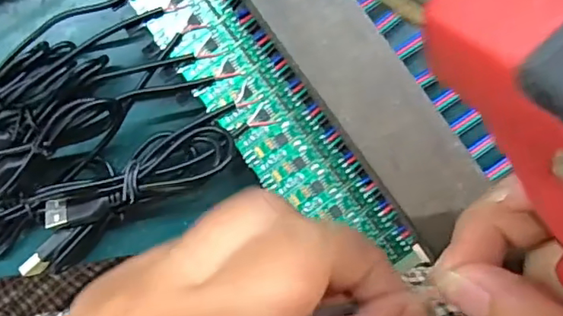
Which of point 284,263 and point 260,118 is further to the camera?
point 260,118

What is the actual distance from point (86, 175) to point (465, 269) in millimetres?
157

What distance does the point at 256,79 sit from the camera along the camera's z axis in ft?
0.734

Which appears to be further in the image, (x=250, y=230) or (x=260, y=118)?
(x=260, y=118)

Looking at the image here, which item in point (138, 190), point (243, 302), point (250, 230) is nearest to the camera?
point (243, 302)

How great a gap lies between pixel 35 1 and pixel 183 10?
76 mm

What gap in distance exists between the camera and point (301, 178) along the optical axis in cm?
22.5

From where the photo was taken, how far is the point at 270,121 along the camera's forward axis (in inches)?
8.83

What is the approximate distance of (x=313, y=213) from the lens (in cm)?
22.6

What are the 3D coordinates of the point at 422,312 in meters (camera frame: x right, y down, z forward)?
(0.039, 0.044, 0.166)

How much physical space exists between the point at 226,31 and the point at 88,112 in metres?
0.065

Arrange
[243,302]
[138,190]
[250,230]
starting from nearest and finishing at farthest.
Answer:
[243,302] < [250,230] < [138,190]

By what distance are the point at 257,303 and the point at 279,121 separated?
10.9 cm

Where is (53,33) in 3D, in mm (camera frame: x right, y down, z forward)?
(-103, -56, 234)

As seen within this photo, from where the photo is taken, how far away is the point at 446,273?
0.522 ft

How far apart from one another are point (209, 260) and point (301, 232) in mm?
25

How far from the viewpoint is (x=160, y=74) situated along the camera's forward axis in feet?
0.715

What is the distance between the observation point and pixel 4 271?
0.792ft

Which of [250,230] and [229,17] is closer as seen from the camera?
[250,230]

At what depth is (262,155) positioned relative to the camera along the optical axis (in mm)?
223

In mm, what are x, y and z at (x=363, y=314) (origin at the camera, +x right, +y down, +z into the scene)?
(22, 44, 161)

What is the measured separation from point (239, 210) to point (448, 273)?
0.059m

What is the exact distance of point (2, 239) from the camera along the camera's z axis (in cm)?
23.2
